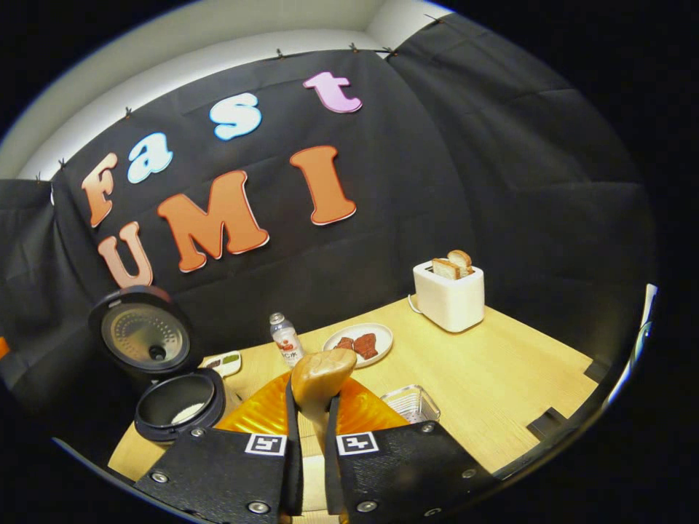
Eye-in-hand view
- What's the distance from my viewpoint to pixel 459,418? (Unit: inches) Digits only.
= 11.5
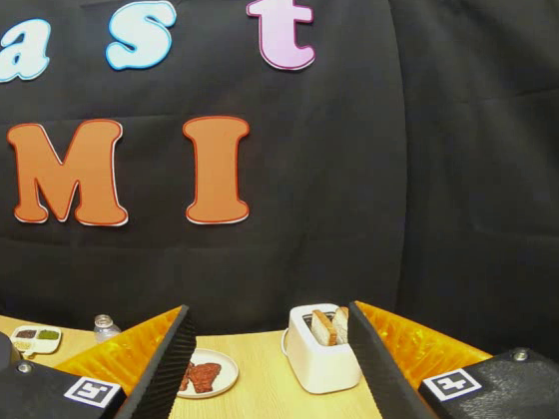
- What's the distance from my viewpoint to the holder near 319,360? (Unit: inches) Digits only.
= 20.9
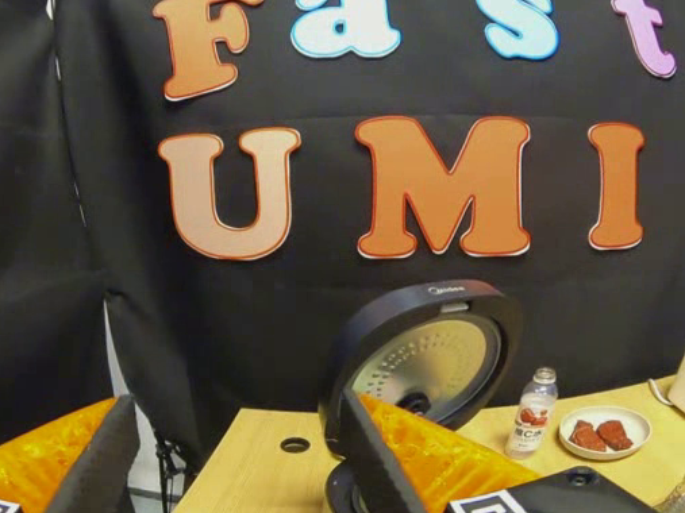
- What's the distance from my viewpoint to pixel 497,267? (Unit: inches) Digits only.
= 34.8
